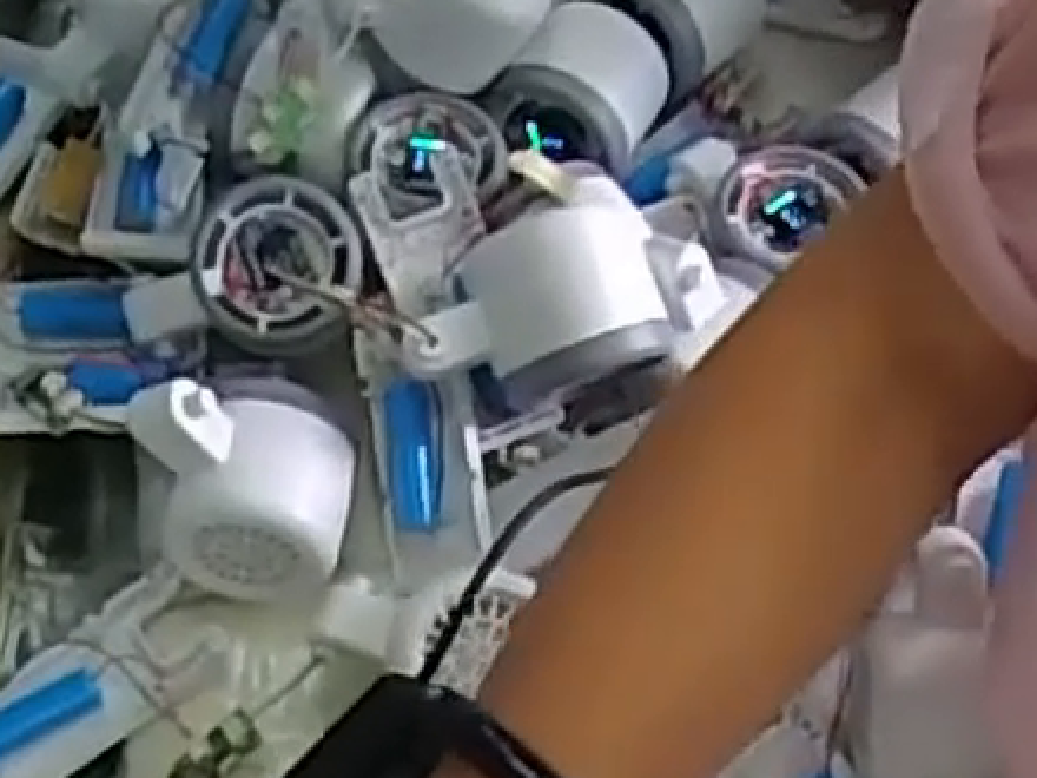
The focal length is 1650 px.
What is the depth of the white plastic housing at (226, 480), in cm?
52.9
